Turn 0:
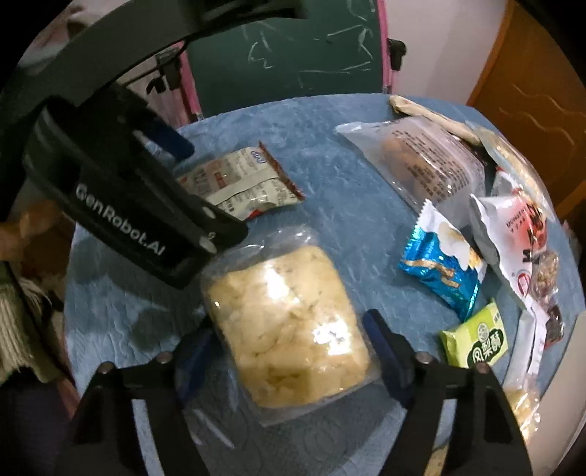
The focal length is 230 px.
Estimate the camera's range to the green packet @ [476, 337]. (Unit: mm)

about 102 mm

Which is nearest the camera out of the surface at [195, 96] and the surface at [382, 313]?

the surface at [382, 313]

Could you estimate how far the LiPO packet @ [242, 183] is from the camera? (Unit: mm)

about 143 mm

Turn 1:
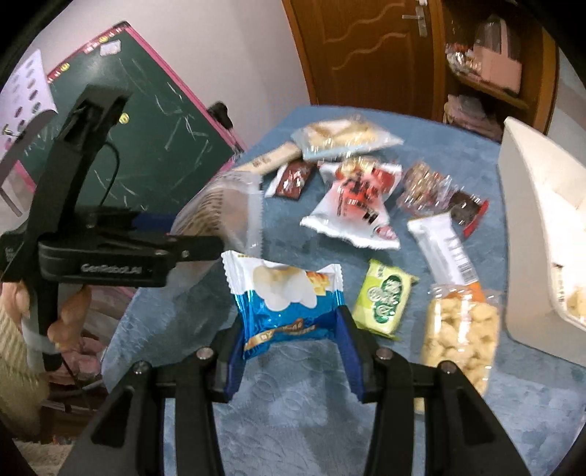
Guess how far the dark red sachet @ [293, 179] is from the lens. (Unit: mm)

about 288 mm

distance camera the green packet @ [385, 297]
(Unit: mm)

about 171 mm

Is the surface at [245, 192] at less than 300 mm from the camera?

yep

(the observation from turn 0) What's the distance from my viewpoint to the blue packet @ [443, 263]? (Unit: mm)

about 116 mm

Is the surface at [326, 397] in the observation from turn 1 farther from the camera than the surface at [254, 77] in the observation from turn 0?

nope

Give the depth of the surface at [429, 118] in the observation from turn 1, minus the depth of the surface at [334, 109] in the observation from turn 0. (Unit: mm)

821 mm

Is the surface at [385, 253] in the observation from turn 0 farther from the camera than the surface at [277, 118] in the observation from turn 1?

nope

